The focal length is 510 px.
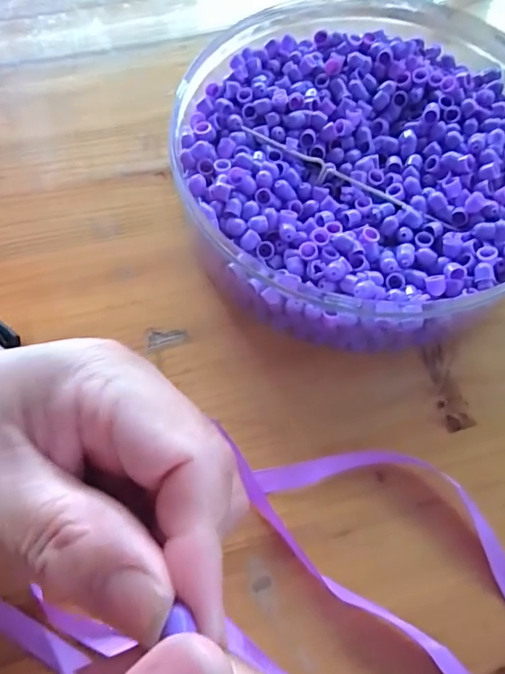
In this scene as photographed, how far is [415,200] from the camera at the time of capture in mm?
259

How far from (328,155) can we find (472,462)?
0.551 ft

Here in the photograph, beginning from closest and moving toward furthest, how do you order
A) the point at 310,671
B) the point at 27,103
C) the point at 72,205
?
the point at 310,671
the point at 72,205
the point at 27,103

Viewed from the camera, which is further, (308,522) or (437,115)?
(437,115)

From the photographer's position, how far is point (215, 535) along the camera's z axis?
0.379 feet

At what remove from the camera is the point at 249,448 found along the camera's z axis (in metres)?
0.240

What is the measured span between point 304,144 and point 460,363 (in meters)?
0.139

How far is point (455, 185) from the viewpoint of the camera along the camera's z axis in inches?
10.18

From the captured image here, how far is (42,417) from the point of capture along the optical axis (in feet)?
0.413

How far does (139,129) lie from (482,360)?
24.0cm

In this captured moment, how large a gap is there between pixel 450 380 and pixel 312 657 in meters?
0.137

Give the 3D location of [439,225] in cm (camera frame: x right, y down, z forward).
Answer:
(9.2, -5.5, 25.5)

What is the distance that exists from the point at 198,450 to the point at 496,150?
9.19 inches

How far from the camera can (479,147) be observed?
0.863 feet

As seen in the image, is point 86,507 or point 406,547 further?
point 406,547

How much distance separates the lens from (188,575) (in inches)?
4.48

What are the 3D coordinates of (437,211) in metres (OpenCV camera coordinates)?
(0.092, -0.063, 0.256)

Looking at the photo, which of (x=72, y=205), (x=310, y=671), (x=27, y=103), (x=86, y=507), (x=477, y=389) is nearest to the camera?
(x=86, y=507)

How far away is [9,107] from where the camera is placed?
0.322m

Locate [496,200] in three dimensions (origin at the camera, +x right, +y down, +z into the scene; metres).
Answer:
(0.119, -0.067, 0.253)

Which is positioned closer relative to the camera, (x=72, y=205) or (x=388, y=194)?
(x=388, y=194)

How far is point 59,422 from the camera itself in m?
0.125
